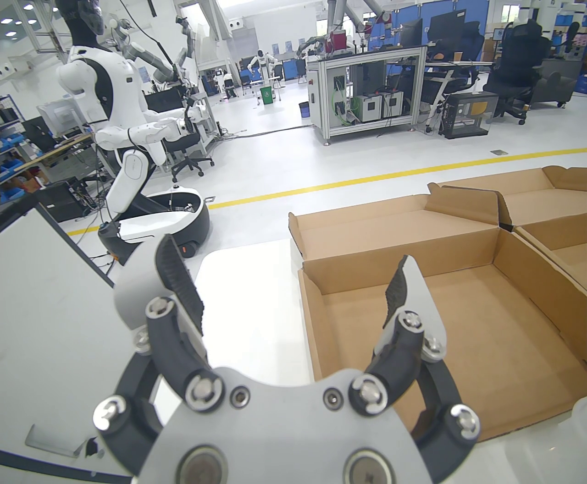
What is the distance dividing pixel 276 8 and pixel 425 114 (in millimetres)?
4609

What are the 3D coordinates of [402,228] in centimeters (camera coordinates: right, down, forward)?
(21.4, -3.1, 39.9)

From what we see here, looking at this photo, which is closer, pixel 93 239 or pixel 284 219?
pixel 284 219

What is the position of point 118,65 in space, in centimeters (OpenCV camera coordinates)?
(-86.5, -92.7, 104.3)

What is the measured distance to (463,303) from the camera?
300 mm

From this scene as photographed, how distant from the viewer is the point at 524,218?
1.069ft

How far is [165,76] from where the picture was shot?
273.6cm

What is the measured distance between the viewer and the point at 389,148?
2.395 m

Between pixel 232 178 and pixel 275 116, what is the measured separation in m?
2.708

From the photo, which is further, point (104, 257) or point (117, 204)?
point (104, 257)

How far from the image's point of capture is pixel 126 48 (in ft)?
7.450

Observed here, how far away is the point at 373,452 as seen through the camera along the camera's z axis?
4.8 centimetres

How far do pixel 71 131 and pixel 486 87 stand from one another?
19.266ft

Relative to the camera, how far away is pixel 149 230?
1.353 m

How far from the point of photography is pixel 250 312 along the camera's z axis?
367 millimetres

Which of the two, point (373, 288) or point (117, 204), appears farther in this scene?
point (117, 204)

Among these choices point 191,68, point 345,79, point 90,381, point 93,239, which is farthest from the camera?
point 191,68

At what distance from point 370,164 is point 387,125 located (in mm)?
892

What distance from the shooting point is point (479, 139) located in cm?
223.2

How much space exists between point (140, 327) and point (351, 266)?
0.299 m

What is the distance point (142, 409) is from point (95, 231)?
9.238ft

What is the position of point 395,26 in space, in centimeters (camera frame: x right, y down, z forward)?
(147.4, -292.7, 271.0)

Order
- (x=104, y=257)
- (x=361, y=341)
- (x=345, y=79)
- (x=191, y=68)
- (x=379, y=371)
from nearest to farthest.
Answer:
1. (x=379, y=371)
2. (x=361, y=341)
3. (x=104, y=257)
4. (x=345, y=79)
5. (x=191, y=68)
